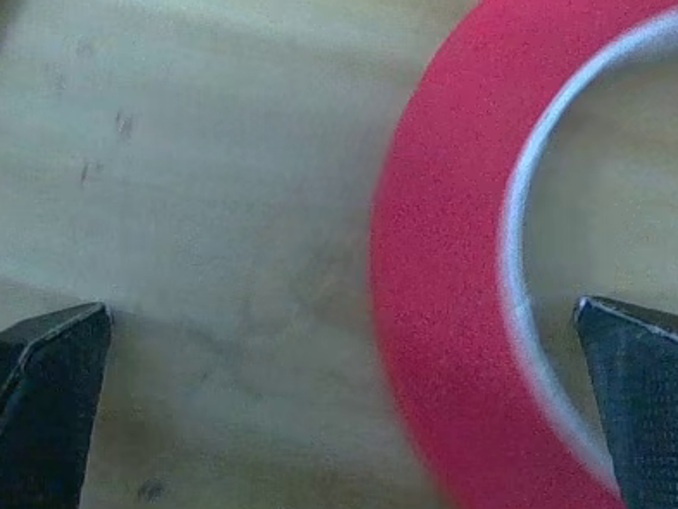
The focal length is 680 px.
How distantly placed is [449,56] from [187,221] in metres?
0.047

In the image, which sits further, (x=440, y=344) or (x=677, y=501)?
(x=440, y=344)

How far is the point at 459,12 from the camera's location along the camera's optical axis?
0.112m

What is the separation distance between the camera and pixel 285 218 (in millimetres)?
106

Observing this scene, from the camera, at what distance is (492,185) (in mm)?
104

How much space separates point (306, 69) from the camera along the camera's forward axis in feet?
0.360

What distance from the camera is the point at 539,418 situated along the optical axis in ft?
0.328

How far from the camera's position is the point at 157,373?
0.333ft

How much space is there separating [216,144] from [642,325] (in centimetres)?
6.6

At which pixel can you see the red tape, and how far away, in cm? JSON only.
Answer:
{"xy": [456, 318], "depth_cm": 10.2}

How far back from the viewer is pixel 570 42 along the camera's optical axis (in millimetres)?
107

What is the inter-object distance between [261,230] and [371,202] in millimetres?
18

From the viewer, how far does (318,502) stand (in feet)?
0.330

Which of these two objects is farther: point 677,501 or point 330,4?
point 330,4

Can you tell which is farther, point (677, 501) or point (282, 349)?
point (282, 349)

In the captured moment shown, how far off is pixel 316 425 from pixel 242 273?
0.026 metres

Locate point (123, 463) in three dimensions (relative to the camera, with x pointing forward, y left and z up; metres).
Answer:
(0.099, 0.032, -0.031)

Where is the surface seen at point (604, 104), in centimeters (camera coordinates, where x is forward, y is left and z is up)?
(11.0, -4.1, 2.3)
